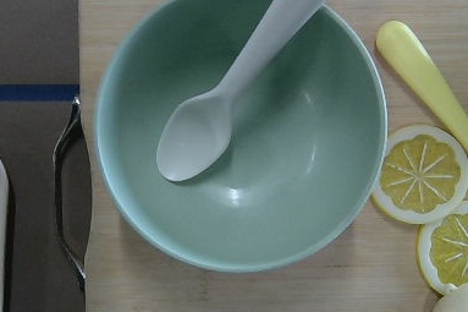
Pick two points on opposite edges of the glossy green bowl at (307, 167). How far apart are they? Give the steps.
Physical span ~ 13.4 cm
Opposite edges: (109, 67), (371, 189)
Span in pixels = sqrt((371 - 109)**2 + (189 - 67)**2) = 289 px
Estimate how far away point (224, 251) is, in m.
0.278
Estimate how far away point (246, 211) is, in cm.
30.7
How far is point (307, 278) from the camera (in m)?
0.336
